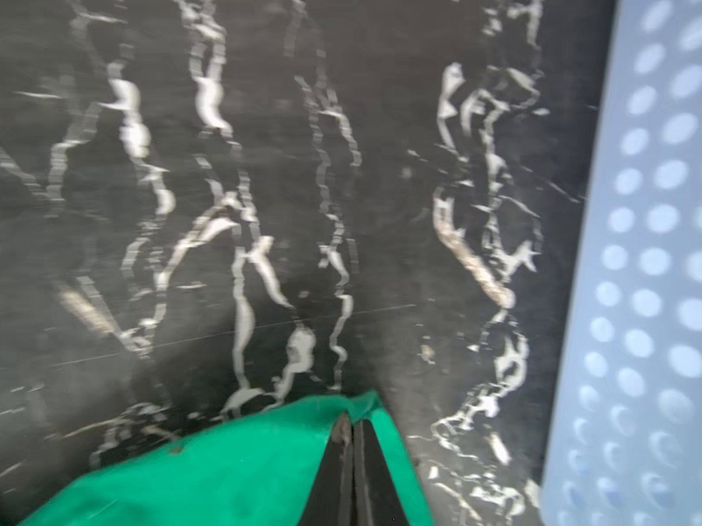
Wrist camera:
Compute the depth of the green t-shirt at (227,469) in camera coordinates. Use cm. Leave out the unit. 13.5
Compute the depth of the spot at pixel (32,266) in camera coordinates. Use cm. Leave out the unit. 12.6
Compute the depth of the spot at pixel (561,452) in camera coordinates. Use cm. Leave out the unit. 14.3
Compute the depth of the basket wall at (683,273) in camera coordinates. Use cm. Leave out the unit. 10.0
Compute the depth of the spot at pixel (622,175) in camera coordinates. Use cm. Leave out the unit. 12.5
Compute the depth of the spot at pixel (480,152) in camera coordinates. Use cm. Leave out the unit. 13.6
